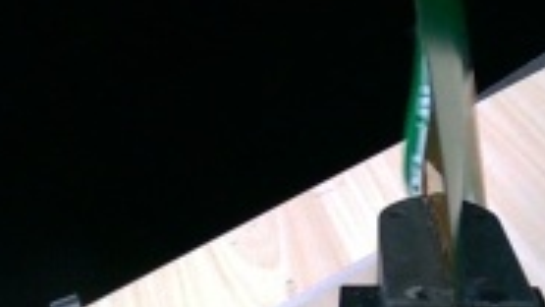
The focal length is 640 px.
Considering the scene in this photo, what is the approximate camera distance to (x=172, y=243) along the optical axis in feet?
3.365

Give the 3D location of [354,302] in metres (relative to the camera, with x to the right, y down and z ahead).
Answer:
(0.012, 0.021, 0.090)

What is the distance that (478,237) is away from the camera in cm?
8.8

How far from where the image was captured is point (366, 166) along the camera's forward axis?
41.7cm

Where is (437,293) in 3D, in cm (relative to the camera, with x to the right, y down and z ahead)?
(2.1, 1.7, 7.7)

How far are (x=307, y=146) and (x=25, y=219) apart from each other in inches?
16.15

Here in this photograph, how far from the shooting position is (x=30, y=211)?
3.071 feet

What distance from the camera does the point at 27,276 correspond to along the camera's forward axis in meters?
0.996

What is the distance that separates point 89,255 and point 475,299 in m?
0.983

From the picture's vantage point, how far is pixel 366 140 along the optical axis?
100.7 centimetres

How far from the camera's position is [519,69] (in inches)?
42.43

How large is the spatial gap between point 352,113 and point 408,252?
896 mm

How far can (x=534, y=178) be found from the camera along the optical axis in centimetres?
35.3

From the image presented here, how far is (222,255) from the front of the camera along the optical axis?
0.411m

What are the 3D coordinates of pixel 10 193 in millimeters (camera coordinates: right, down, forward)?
(-344, 56, 913)

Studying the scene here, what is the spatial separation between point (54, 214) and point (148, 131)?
0.600ft
